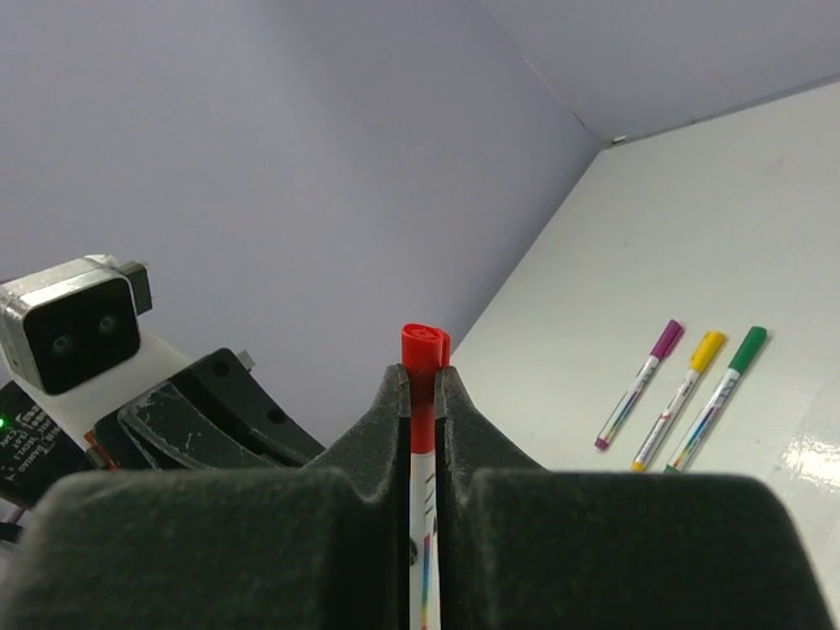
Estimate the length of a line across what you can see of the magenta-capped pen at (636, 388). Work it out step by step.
True size ~ 13.8 cm
Edge pixels: (600, 448), (678, 323)
Size in pixels = sqrt((678 - 600)**2 + (448 - 323)**2) = 147 px
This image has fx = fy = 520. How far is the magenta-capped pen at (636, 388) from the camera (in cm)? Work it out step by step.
Distance from the camera = focal length * true size / size in pixels = 520 * 13.8 / 147 = 48.8 cm
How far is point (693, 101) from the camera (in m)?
0.72
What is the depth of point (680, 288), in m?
0.52
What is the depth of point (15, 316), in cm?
17.7
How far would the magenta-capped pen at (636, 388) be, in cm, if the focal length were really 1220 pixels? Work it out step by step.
Distance from the camera = focal length * true size / size in pixels = 1220 * 13.8 / 147 = 114.5 cm
